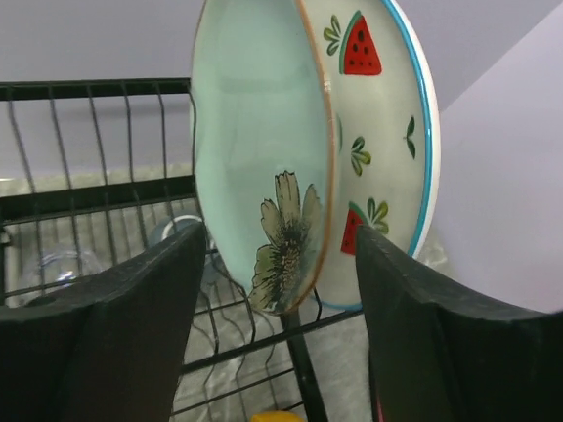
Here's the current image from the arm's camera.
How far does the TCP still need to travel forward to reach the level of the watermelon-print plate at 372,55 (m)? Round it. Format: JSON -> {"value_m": 0.09}
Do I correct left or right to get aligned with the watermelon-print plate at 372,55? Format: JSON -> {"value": "right"}
